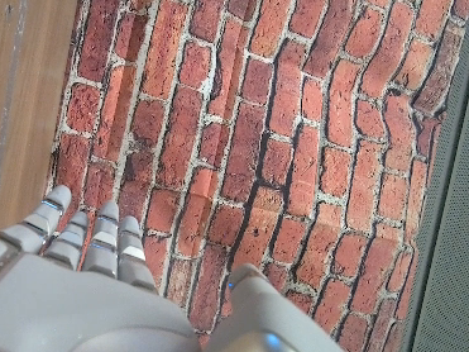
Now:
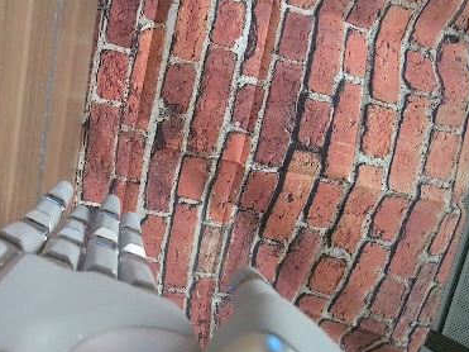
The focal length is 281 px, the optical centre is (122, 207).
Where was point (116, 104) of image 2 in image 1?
[86, 135]
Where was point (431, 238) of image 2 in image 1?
[388, 275]
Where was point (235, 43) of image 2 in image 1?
[202, 84]
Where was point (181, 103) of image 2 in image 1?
[150, 137]
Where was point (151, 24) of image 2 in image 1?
[122, 62]
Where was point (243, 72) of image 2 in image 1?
[209, 111]
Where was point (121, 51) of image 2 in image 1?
[93, 85]
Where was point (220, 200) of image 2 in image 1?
[189, 233]
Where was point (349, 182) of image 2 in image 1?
[310, 219]
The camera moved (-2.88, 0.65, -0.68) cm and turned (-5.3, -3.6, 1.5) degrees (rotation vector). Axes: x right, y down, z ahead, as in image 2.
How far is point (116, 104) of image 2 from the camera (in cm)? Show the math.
Match in image 1: (86, 135)
Lens distortion: small, but non-square pixels can throw off triangulation
Depth by eye: about 56.0 cm
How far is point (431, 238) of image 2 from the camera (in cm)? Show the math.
Match in image 1: (388, 275)
Lens distortion: small, but non-square pixels can throw off triangulation
Depth by eye: about 59.3 cm
